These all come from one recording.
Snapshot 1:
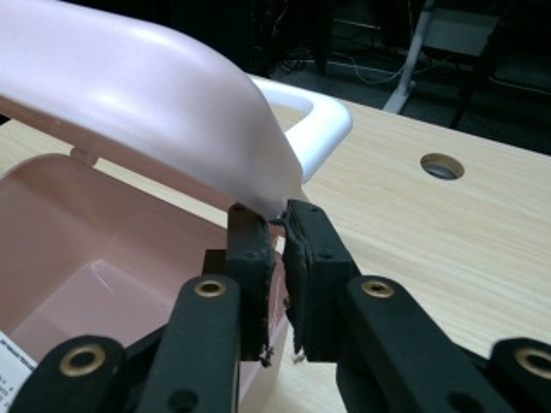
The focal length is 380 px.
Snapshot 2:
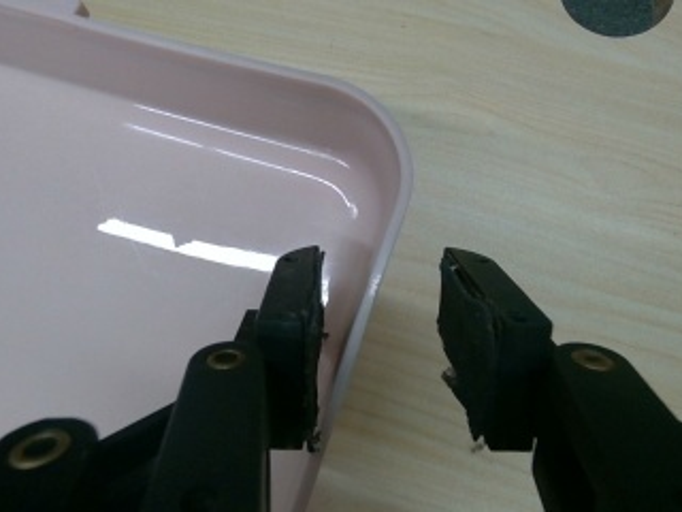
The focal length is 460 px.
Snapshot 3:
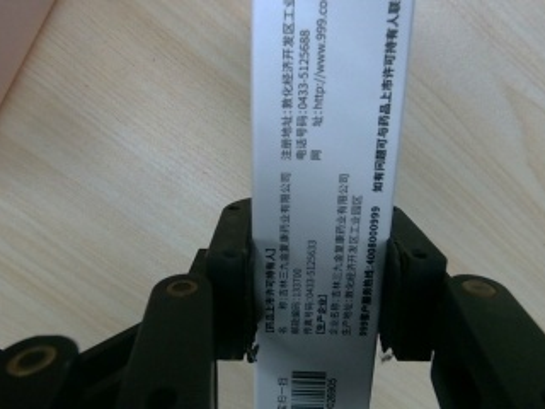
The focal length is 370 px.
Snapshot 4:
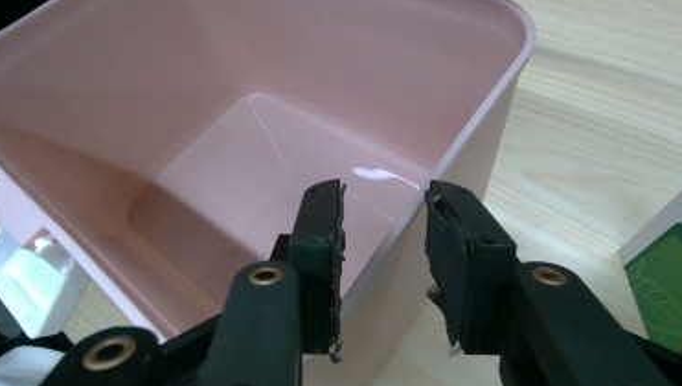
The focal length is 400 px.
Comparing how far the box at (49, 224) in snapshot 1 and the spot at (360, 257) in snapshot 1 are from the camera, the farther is the spot at (360, 257) in snapshot 1.
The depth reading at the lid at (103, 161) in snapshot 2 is 20.1 cm.
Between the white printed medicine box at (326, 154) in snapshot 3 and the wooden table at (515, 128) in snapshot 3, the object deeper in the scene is the wooden table.
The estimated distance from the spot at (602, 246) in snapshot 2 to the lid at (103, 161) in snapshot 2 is 21.6 cm.
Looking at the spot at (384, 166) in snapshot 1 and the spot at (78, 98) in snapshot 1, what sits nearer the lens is the spot at (78, 98) in snapshot 1.
